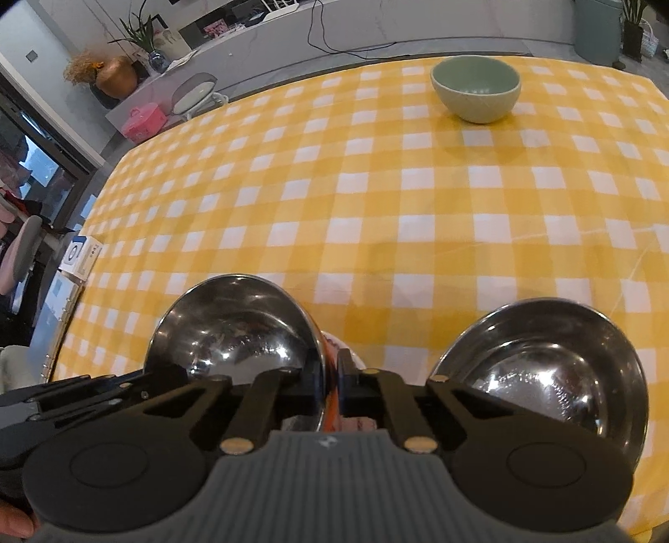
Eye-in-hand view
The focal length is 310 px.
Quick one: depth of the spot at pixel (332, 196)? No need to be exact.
29 centimeters

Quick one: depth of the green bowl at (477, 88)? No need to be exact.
27 centimeters

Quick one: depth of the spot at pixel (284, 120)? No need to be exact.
39 centimeters

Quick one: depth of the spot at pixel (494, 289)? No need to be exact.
20 centimeters

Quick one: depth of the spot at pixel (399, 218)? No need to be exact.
26 centimeters

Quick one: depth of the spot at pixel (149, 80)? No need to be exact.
155 centimeters

